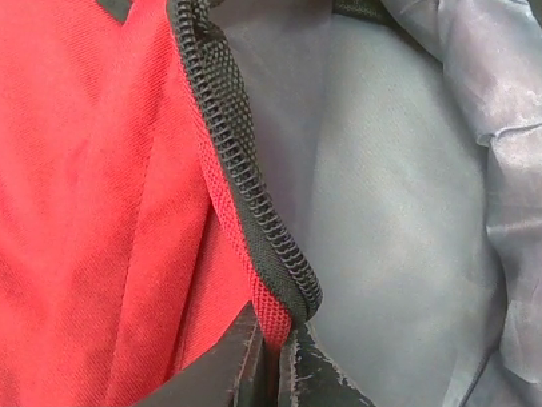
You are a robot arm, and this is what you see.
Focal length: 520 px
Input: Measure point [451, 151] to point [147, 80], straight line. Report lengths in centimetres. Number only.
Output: 12.8
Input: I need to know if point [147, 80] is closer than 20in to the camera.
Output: Yes.
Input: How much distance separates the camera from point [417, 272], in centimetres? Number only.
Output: 20.1
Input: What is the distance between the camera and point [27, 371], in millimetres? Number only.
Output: 212
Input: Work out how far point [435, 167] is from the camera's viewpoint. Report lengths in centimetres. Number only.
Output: 21.0
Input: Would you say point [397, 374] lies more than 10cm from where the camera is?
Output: Yes.
